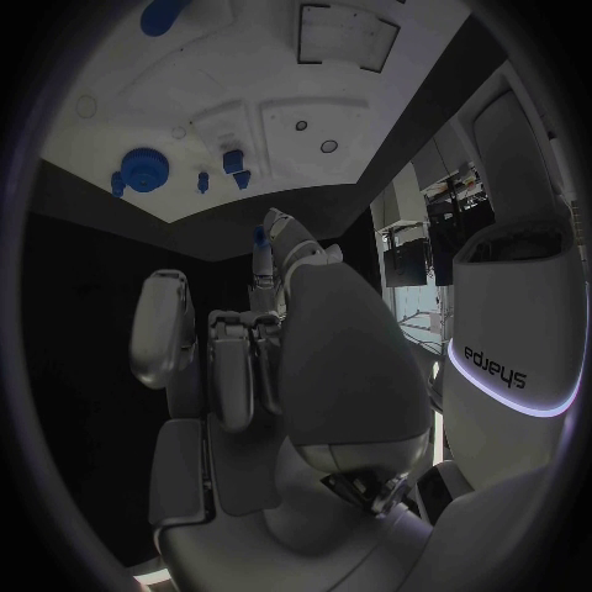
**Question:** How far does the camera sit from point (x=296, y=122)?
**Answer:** It's about 13.6cm away.

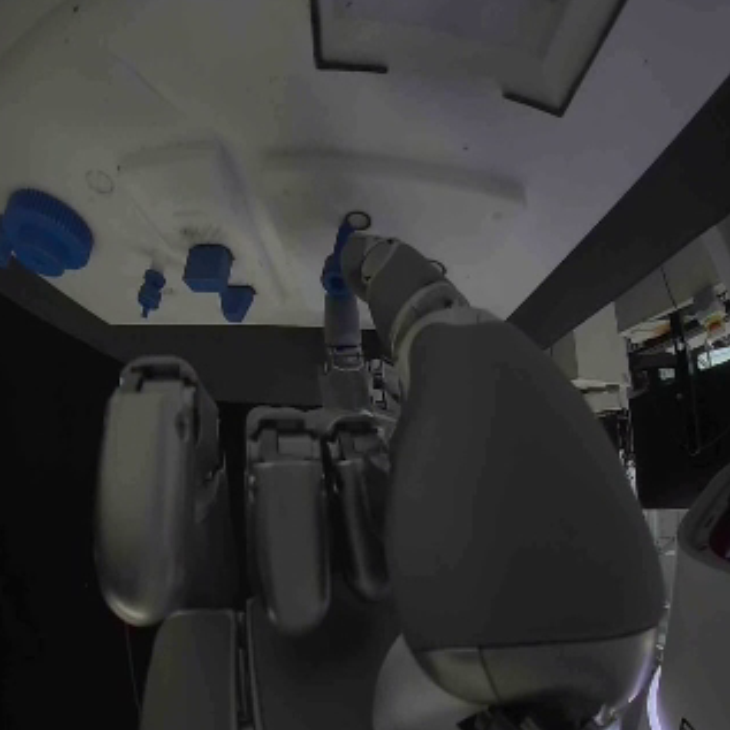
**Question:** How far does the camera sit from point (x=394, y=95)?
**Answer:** It's about 8.8cm away.

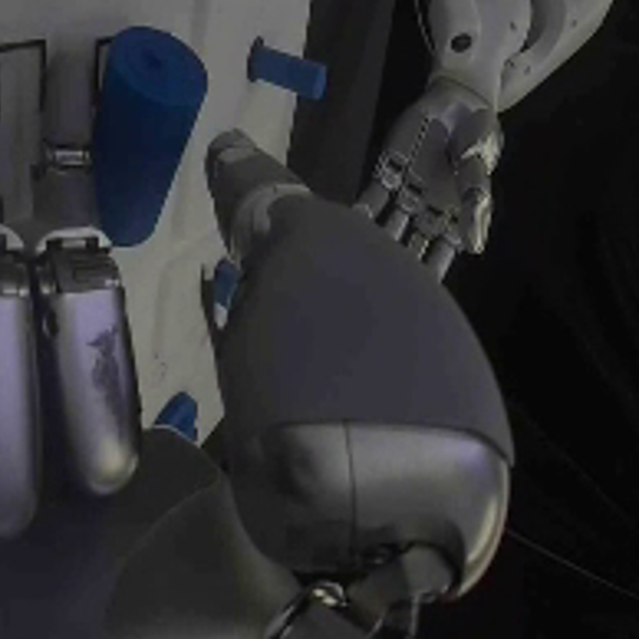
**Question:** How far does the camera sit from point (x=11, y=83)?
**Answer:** It's about 10.1cm away.

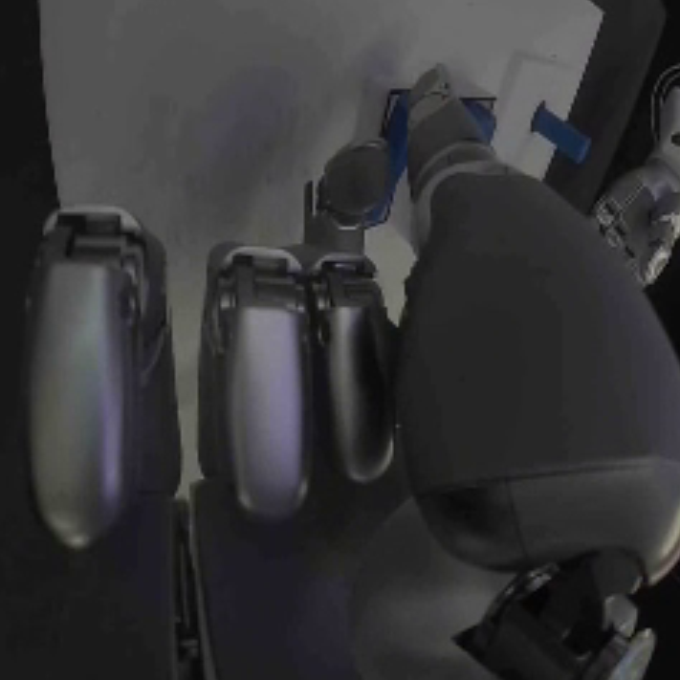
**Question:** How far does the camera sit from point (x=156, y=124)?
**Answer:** It's about 10.8cm away.

